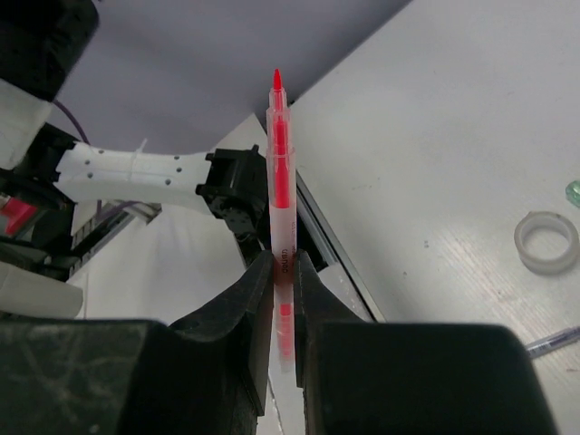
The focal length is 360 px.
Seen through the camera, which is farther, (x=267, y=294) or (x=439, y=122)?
(x=439, y=122)

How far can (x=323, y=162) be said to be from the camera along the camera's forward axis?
0.545 meters

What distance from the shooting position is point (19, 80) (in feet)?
0.893

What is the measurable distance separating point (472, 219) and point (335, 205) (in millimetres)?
178

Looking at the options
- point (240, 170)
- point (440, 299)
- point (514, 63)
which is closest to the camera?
point (440, 299)

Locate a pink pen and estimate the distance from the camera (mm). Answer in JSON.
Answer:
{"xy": [280, 154], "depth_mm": 116}

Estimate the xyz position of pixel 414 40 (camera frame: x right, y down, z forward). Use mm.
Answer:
(184, -276, 558)

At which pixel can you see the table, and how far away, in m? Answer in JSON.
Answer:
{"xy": [453, 137], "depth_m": 0.436}

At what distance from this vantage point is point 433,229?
0.395 meters

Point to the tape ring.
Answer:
(546, 242)

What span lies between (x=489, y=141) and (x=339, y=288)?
243 mm

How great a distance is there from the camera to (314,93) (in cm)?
64.3

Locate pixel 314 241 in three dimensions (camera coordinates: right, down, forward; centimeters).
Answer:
(2.1, 3.6, 47.9)

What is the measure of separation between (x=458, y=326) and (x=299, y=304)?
0.059 m

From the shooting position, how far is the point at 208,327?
0.239ft

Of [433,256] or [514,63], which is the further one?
[514,63]

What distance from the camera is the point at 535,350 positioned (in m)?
0.295

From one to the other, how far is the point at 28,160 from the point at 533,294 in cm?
55.7

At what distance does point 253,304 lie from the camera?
0.293 ft

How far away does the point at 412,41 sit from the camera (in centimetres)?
55.9
